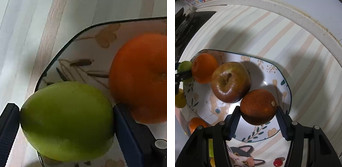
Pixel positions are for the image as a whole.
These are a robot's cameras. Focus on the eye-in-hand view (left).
<question>What's the depth of the orange at pixel 152,78 in this frame?</question>
<answer>11.2 cm</answer>
<question>which is nearer, the spot at 62,130 or the spot at 115,32</question>
<answer>The spot at 62,130</answer>
<question>Give me the direct distance from the orange at pixel 152,78 to the green fruit at pixel 66,121.</question>
<answer>5.6 cm</answer>
<question>Checking: how far is the green fruit at pixel 66,121 from my camera right now?</question>
<answer>10.0 cm</answer>
<question>Find the depth of the spot at 98,94.</question>
<answer>11.8 cm</answer>
<question>So how far away from us is the spot at 34,113 in this picture?</question>
<answer>10.4 cm</answer>
<question>The spot at 75,89 — depth?</question>
<answer>11.2 cm</answer>
